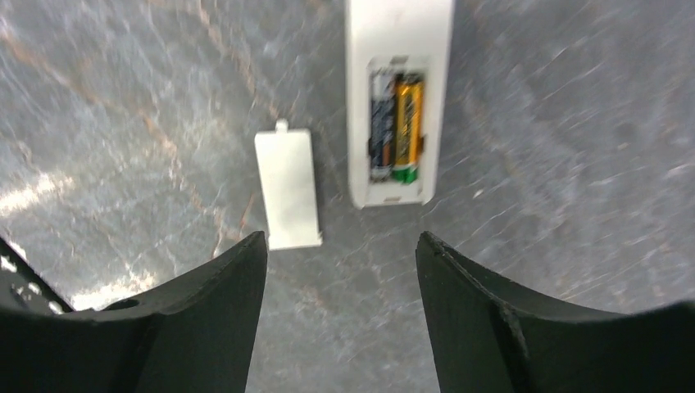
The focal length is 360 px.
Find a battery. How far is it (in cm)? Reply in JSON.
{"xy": [411, 82], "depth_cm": 13.1}
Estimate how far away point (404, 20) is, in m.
0.12
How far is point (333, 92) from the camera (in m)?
0.15
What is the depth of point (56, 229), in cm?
16.5
